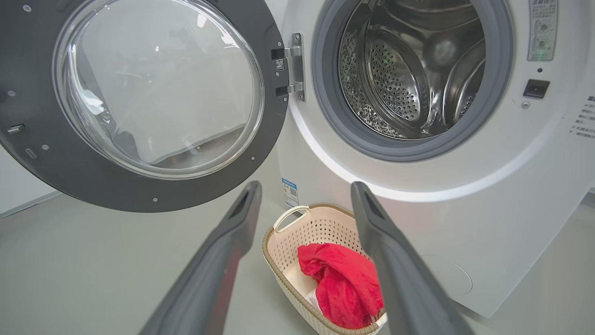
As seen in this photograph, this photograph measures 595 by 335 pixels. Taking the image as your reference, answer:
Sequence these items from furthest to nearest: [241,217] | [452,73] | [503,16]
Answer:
[452,73] → [503,16] → [241,217]

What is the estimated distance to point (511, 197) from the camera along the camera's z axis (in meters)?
0.31

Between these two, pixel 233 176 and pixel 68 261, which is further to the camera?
pixel 68 261

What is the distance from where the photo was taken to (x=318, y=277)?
18.67 inches

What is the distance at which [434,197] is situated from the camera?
390 millimetres

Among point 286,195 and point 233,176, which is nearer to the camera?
point 233,176

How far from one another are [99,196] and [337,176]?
432mm

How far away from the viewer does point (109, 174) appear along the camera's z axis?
0.34 m

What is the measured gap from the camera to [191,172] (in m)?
0.37

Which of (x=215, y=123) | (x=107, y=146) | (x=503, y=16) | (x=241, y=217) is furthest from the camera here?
(x=215, y=123)

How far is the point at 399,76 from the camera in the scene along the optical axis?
68.2 cm

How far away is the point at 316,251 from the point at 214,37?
0.41 meters

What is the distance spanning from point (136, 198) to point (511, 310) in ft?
2.48

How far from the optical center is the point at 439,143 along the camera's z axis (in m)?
0.35

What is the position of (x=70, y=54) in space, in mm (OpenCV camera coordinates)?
(-270, -137, 263)

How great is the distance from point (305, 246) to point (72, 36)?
52.2 cm

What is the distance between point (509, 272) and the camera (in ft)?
1.16

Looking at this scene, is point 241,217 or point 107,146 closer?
point 241,217

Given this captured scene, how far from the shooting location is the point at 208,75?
35.0cm

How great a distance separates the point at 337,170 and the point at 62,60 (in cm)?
47.7

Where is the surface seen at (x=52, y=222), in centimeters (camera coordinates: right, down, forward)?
(-87.0, 19.6, 78.6)

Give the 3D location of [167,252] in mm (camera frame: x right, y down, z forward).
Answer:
(-360, 240, 639)

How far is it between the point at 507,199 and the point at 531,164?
0.06 m
